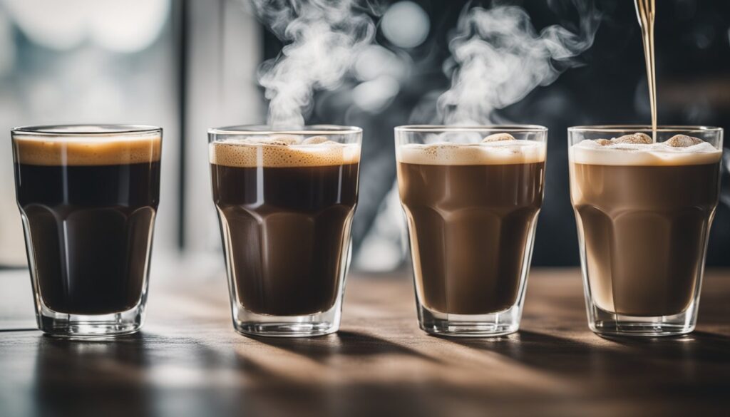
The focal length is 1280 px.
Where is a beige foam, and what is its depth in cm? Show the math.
Location: (281, 154)
Endpoints: (209, 154), (358, 154)
Apparent span = 358 - 209 = 149 px
True span ≈ 7.8 cm
Depth = focal length · true span / apparent span = 1280 · 7.8 / 149 = 67.0 cm
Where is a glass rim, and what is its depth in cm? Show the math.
Location: (644, 129)
Endpoints: (568, 127), (721, 129)
Apparent span = √((721 - 568)² + (129 - 127)²) = 153 px
True span ≈ 8.1 cm
Depth = focal length · true span / apparent span = 1280 · 8.1 / 153 = 67.8 cm
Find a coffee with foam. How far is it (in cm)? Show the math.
Location: (643, 219)
Endpoints: (641, 316), (646, 135)
Apparent span = √((646 - 641)² + (316 - 135)²) = 181 px
True span ≈ 9.5 cm
Depth = focal length · true span / apparent span = 1280 · 9.5 / 181 = 67.2 cm
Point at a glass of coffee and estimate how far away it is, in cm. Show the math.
Location: (88, 222)
Endpoints: (86, 125), (90, 336)
Apparent span = √((90 - 86)² + (336 - 125)²) = 211 px
True span ≈ 11.1 cm
Depth = focal length · true span / apparent span = 1280 · 11.1 / 211 = 67.3 cm
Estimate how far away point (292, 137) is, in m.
0.674
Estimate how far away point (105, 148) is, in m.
0.665
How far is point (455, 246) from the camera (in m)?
0.679
